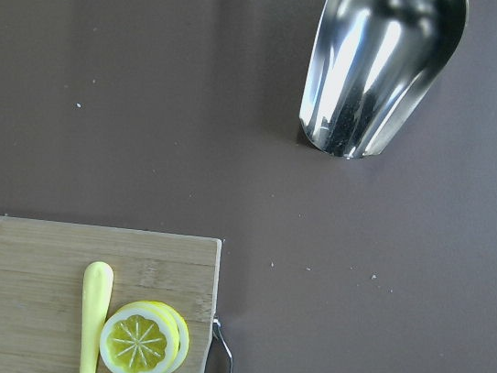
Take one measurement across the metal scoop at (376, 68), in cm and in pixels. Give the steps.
Actual span: about 8.6 cm
Endpoints: (312, 54), (432, 81)
Span in the image = sqrt((432 - 312)^2 + (81 - 54)^2) = 123 px
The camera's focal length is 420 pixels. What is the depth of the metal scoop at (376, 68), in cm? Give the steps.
Distance from the camera = focal length * actual span / span in the image = 420 * 8.6 / 123 = 29.4 cm
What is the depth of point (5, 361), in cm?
33.8
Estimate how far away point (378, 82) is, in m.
0.306
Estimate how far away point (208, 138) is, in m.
0.341
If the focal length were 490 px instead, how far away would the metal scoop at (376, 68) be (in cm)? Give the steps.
Distance from the camera = focal length * actual span / span in the image = 490 * 8.6 / 123 = 34.3 cm
